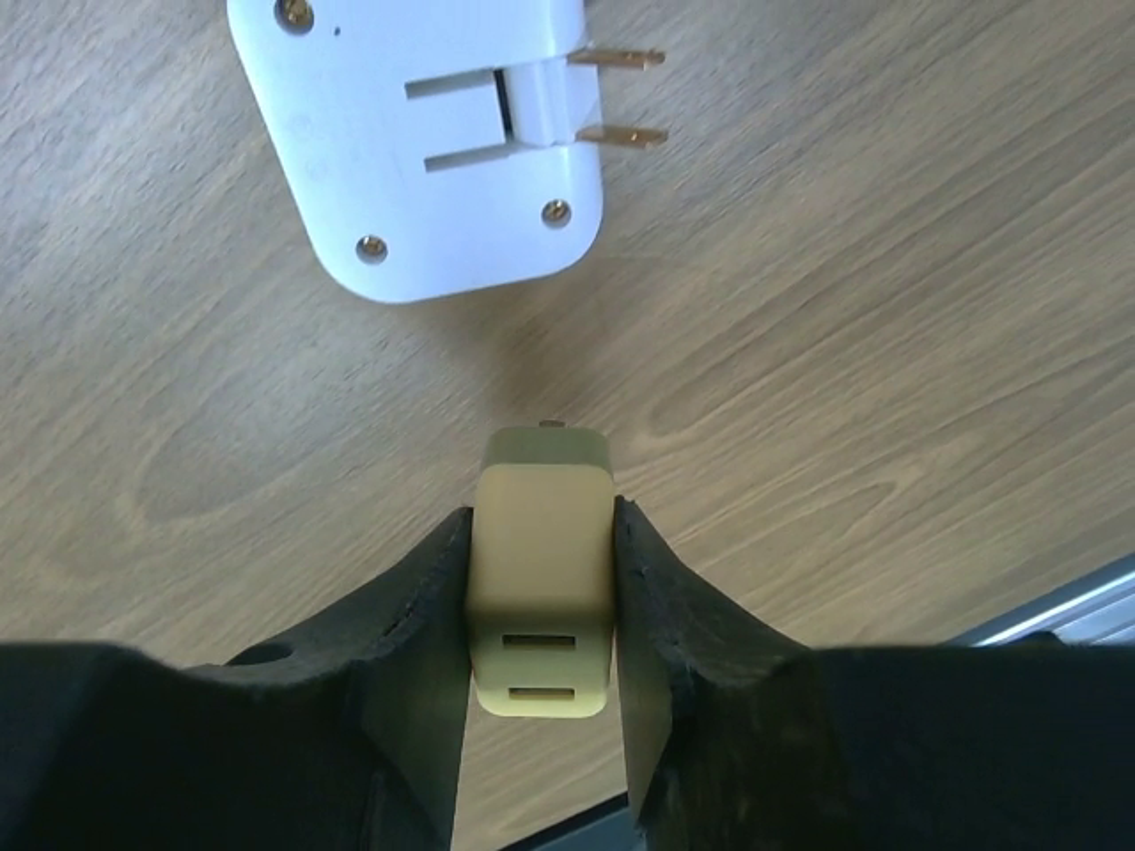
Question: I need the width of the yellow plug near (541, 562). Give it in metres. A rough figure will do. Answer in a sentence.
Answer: The yellow plug near (541, 562) is roughly 0.02 metres across.

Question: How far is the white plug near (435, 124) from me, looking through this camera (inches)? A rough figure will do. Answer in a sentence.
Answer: The estimated depth of the white plug near (435, 124) from the camera is 5 inches.

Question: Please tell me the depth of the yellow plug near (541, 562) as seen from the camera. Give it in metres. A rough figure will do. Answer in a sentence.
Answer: The estimated depth of the yellow plug near (541, 562) from the camera is 0.12 metres.

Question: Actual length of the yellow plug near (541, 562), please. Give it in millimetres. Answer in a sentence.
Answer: The real-world length of the yellow plug near (541, 562) comes to approximately 58 millimetres.

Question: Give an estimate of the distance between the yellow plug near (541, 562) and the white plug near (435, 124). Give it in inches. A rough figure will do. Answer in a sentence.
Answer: The distance separating the yellow plug near (541, 562) and the white plug near (435, 124) is roughly 3 inches.

